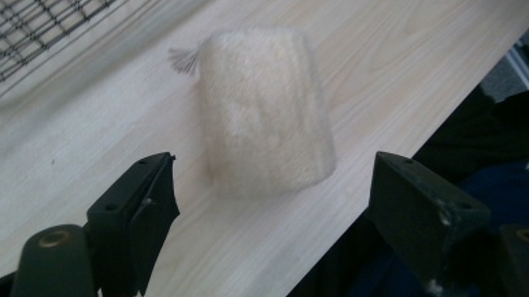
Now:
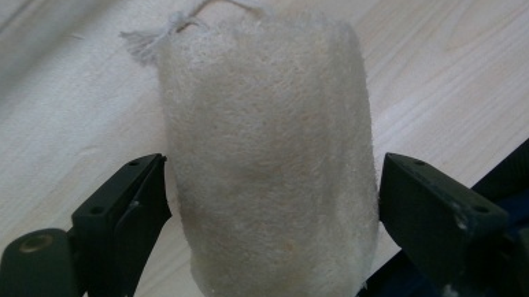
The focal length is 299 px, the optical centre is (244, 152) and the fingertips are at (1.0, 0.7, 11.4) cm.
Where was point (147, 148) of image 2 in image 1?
[176, 126]
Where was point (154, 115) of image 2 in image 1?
[182, 103]
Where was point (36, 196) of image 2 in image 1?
[94, 157]
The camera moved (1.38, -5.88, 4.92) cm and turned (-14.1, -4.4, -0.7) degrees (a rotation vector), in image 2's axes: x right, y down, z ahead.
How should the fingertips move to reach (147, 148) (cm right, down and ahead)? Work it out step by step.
Match in image 1: (176, 126)
Lens distortion: small
Without the rotation = (176, 126) rotated by (14.1, 4.4, 0.7) degrees = (198, 49)
Disparity in y = 49 - 148 = -99 px
Pixels from centre = 49 - 152 = -103 px
Depth = (focal length × move down - pixels from centre × move ahead) / disparity = (299 × (-5.88) - (-103) × 4.92) / (-99) = (-1758.12 - (-506.76)) / (-99) = -1251.36 / (-99) = 12.6 cm
Right of the camera = (x - centre x) × depth / focal length = (147 - 244) × 12.6 / 299 = -4.1 cm
Down from the camera = (y - centre y) × depth / focal length = (148 - 152) × 12.6 / 299 = -0.2 cm
From the fingertips = (right, down, depth) - fingertips = (-4.1, -0.2, 12.6) - (1.0, 0.7, 11.4) = (-5.1, -0.9, 1.2) cm
Between the fingers? no
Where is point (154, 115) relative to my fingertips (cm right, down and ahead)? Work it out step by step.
Match in image 1: (182, 103)
Lens distortion: small
Without the rotation = (182, 103) rotated by (14.1, 4.4, 0.7) degrees = (203, 23)
Disparity in y = 23 - 115 = -92 px
Pixels from centre = 23 - 152 = -129 px
Depth = (focal length × move down - pixels from centre × move ahead) / disparity = (299 × (-5.88) - (-129) × 4.92) / (-92) = (-1758.12 - (-634.68)) / (-92) = -1123.44 / (-92) = 12.2 cm
Right of the camera = (x - centre x) × depth / focal length = (154 - 244) × 12.2 / 299 = -3.7 cm
Down from the camera = (y - centre y) × depth / focal length = (115 - 152) × 12.2 / 299 = -1.5 cm
From the fingertips = (right, down, depth) - fingertips = (-3.7, -1.5, 12.2) - (1.0, 0.7, 11.4) = (-4.7, -2.2, 0.8) cm
Between the fingers? no
